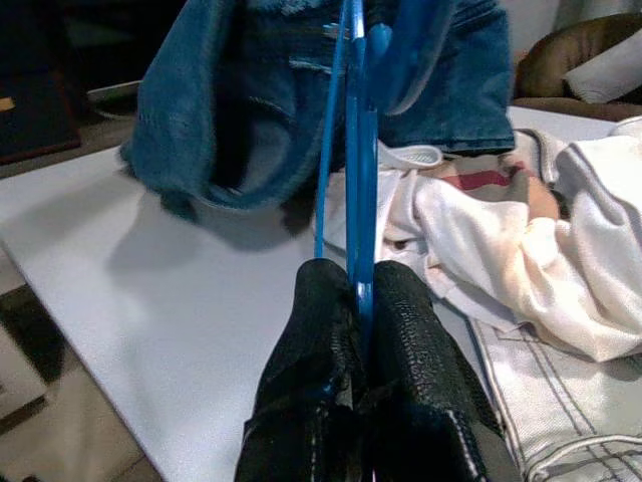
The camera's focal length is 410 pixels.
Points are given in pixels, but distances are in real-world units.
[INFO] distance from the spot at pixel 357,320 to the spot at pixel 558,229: 9 inches.
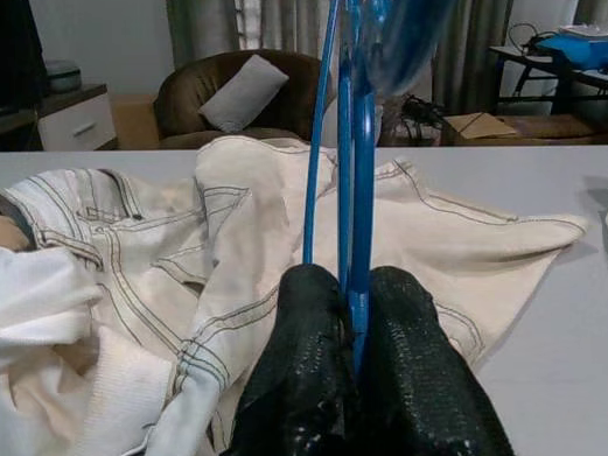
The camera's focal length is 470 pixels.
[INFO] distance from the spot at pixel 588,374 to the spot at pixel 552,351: 1 inch.
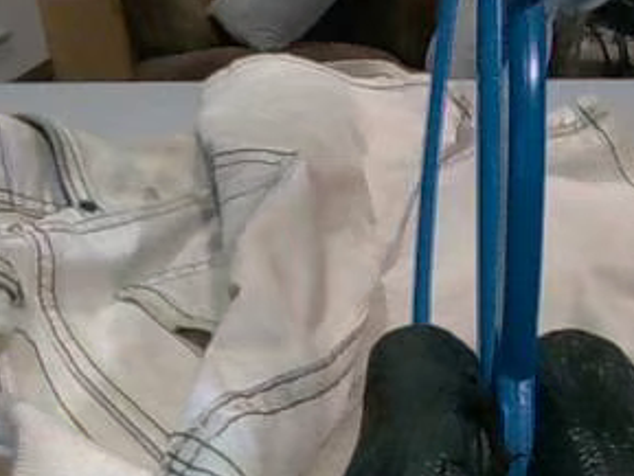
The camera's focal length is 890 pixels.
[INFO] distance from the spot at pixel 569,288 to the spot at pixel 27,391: 8 inches.
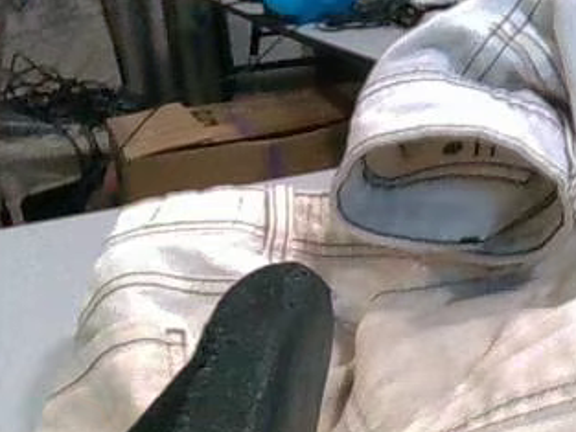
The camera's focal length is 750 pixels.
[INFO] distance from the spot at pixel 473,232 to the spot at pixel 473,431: 5 inches.
